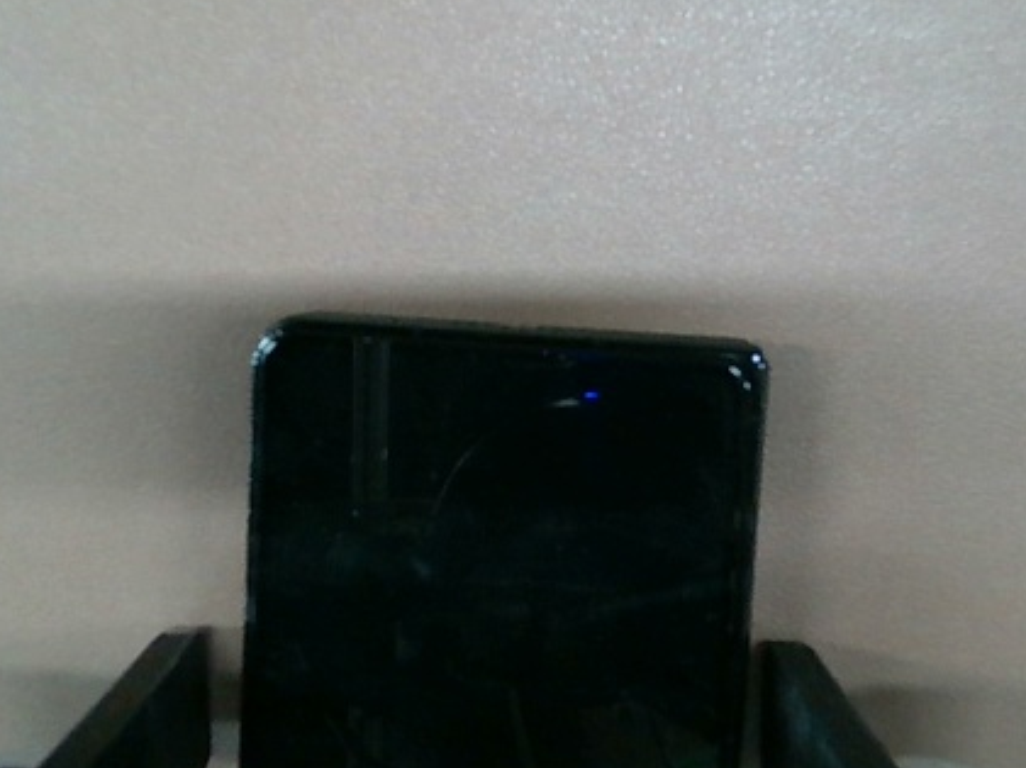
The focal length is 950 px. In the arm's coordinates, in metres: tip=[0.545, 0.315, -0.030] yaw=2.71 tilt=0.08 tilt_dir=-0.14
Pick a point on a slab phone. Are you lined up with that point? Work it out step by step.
Slab phone: at (503, 596)
Going straight down, the gripper lands at: (486, 658)
Error right in the image ≈ 0.007 m
Error up in the image ≈ 0.025 m
Image right, in the arm's axes = (cos(yaw), sin(yaw)) = (cos(2.71), sin(2.71)) = (-0.908, 0.418)
Image up, in the arm's axes = (-sin(yaw), cos(yaw)) = (-0.418, -0.908)
Move = error right * image right + error up * image up = 0.007 * (-0.908, 0.418) + 0.025 * (-0.418, -0.908) = (-0.017, -0.020) m
New position = tip + move = (0.545, 0.315) + (-0.017, -0.020) = (0.528, 0.295) m
Distance to move = sqrt((-0.017)^2 + (-0.020)^2) = 0.026 m
Lined up (within 0.02 m)? 0.026 >= 0.02, so no
